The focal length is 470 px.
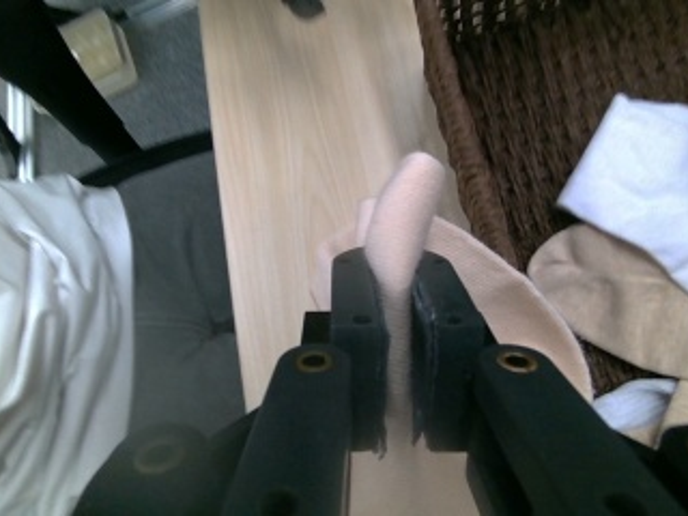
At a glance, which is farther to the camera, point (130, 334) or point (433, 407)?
point (130, 334)

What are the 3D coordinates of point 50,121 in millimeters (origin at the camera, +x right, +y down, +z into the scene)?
(-865, -403, 1370)

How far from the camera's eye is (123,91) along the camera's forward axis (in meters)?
1.29

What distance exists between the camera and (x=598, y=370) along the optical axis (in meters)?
0.24

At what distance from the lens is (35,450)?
1.103 feet

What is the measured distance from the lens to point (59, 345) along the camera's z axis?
0.34 meters

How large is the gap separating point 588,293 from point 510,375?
0.21 m

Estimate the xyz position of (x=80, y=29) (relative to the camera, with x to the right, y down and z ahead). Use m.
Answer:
(-0.735, -0.640, 1.297)

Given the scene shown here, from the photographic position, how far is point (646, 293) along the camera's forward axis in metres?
0.24

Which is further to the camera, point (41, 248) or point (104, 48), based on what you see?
point (104, 48)

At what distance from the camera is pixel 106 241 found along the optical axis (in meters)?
0.41

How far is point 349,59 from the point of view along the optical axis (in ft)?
1.14

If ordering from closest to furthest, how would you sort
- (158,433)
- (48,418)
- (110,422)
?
1. (158,433)
2. (48,418)
3. (110,422)

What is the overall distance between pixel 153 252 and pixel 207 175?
88 mm

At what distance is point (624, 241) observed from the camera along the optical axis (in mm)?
247

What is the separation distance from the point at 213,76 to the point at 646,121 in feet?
1.01

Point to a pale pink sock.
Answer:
[400,228]

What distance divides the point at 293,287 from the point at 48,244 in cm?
20.6
